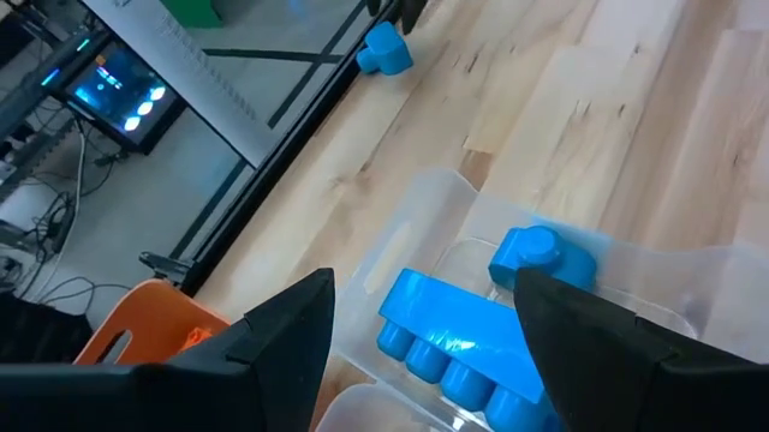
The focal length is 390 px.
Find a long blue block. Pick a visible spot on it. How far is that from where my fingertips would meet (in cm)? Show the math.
Where the fingertips would meet: at (424, 287), depth ≈ 11.0 cm
Long blue block: at (452, 331), depth ≈ 22.3 cm
Ahead = object depth - fingertip depth = 22.3 - 11.0 = 11.3 cm
Right of the fingertips ≈ 2.7 cm
Down from the fingertips ≈ 4.5 cm
Total distance = √(ahead² + right² + down²) = √(11.3² + 2.7² + 4.5²) = 12.5 cm
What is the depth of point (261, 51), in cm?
245.9
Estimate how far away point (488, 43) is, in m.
0.437
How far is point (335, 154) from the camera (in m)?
0.435
